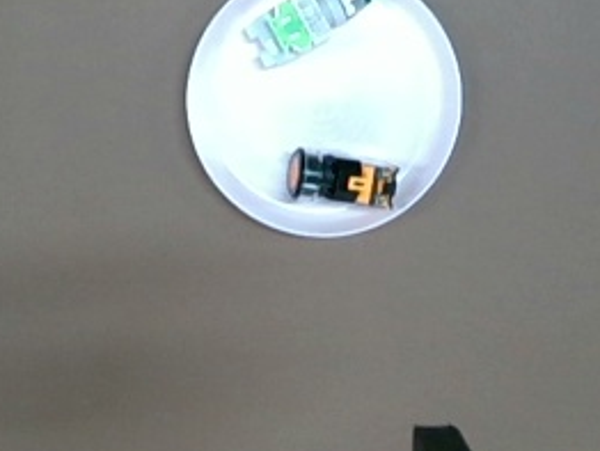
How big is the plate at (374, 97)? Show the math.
Real size ≈ 18.6 cm
Opposite edges: (227, 197), (421, 3)
Apparent size = √((421 - 227)² + (197 - 3)²) = 274 px
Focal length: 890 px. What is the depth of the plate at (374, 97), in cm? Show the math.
Depth = focal length × real size / apparent size = 890 × 18.6 / 274 = 60.4 cm
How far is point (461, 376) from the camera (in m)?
0.619
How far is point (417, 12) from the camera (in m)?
0.598
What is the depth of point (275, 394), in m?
0.621
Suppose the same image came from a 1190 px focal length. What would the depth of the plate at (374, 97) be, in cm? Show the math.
Depth = focal length × real size / apparent size = 1190 × 18.6 / 274 = 80.8 cm
